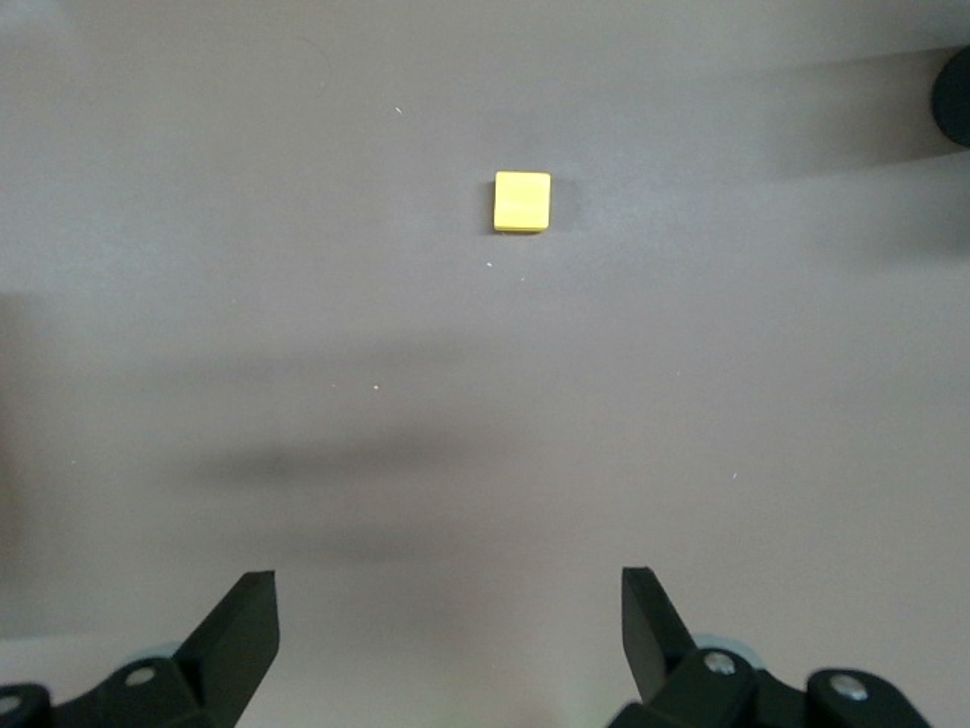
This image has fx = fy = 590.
Prompt: Distance the end effector must still advance to come level with the yellow block located at (520, 190), in metres?
Response: 0.393 meters

Prompt: Q: in the gripper frame, how should the end effector translate to align with the yellow block located at (520, 190), in metres?
Response: right: 0.044 meters; up: 0.176 meters

